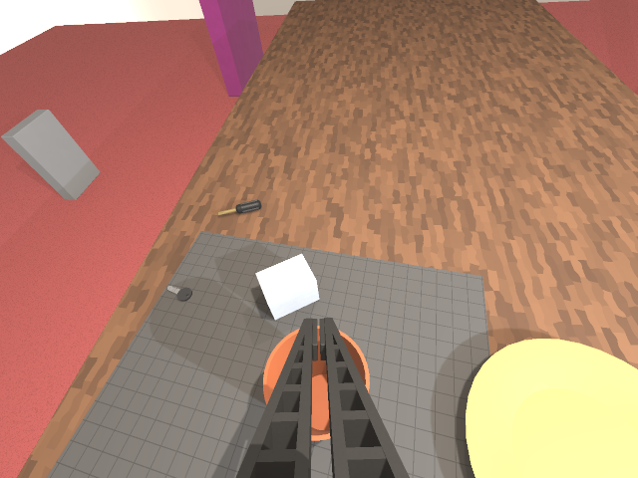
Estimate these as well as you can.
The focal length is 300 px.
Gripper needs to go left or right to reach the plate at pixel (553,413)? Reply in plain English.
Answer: To reach the plate, the hand has to go right.
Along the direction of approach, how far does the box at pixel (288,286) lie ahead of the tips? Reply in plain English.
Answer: The along-axis distance from the fingertips to the box works out to 20.6 cm.
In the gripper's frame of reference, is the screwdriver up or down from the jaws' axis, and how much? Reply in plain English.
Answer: To line the gripper up with the screwdriver in its own frame, it must move 1.6 cm up.
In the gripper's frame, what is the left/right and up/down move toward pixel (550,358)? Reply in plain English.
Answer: The end effector points straight at pixel (550,358) after shifting 25.0 cm right and 12.3 cm down.
